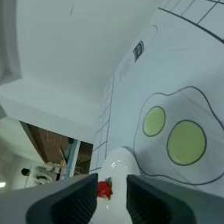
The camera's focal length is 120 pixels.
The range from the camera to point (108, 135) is 0.304 m.
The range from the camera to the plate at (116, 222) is 0.143 m.
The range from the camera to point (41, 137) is 1.920 m.
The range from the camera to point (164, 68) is 0.180 m.
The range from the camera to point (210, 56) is 0.103 m.
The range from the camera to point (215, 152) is 0.075 m.
